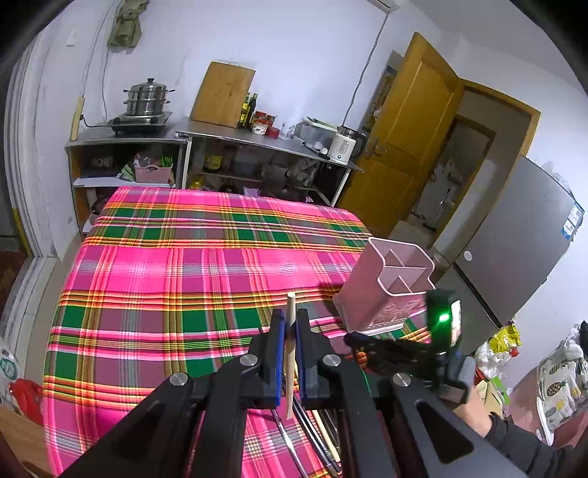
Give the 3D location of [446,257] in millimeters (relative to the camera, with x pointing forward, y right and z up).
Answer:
(2619, 2166, 2)

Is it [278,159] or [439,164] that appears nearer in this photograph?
[278,159]

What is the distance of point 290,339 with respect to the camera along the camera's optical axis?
4.64 inches

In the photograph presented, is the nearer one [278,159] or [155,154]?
[155,154]

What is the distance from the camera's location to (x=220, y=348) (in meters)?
0.27

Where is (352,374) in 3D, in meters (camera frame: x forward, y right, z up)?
(0.071, 0.022, -0.042)

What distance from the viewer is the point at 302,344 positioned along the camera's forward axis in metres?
0.09

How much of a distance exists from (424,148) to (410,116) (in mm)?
383

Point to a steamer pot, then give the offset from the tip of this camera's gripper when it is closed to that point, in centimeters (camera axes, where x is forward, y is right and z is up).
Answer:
(147, 96), offset (65.8, -77.0, 89.2)

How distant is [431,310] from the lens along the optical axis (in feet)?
0.59

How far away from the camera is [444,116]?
134.5 centimetres

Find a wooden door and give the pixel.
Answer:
(405, 129)

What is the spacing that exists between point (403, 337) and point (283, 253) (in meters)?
0.30

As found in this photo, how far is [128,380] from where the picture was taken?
0.19 m

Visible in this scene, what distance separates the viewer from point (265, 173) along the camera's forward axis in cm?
155.5

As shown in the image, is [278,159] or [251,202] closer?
[251,202]

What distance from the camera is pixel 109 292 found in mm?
256

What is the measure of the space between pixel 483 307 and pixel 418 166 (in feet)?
4.48

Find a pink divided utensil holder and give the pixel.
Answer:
[389,290]

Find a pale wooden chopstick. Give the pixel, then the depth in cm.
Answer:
(289, 353), 12.0 cm

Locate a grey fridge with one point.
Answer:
(522,242)

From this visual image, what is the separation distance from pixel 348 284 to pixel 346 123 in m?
1.71
